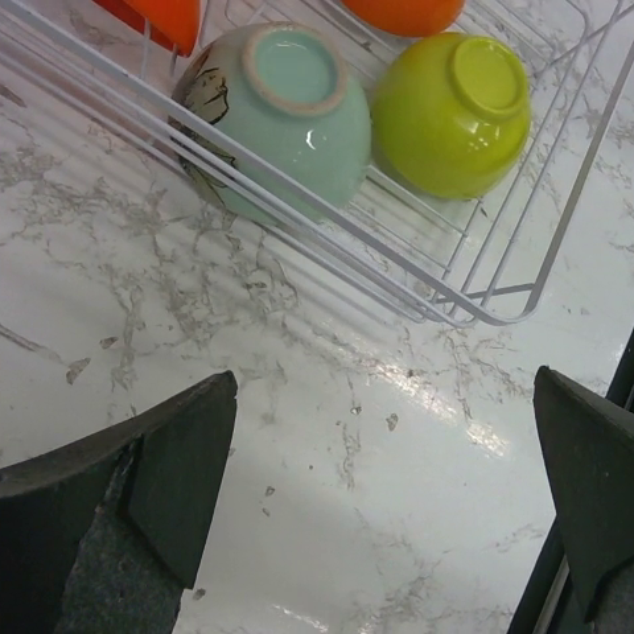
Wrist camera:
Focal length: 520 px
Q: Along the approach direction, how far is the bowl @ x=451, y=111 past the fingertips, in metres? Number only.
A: 0.204
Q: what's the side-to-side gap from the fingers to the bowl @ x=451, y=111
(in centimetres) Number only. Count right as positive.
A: 3.8
